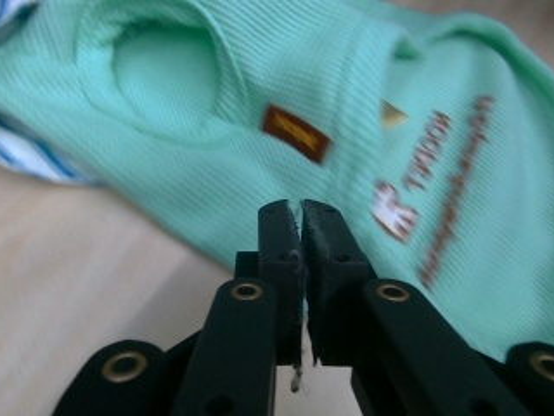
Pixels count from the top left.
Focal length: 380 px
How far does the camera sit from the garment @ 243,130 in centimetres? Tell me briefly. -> Its depth is about 13.8cm.
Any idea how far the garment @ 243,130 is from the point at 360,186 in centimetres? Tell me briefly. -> Around 4.9cm, point to point.
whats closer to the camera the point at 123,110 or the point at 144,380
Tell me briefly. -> The point at 144,380 is the nearer one.
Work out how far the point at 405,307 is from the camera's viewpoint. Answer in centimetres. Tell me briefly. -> About 6.6cm.
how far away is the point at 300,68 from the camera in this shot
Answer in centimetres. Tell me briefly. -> Close to 13.6cm.
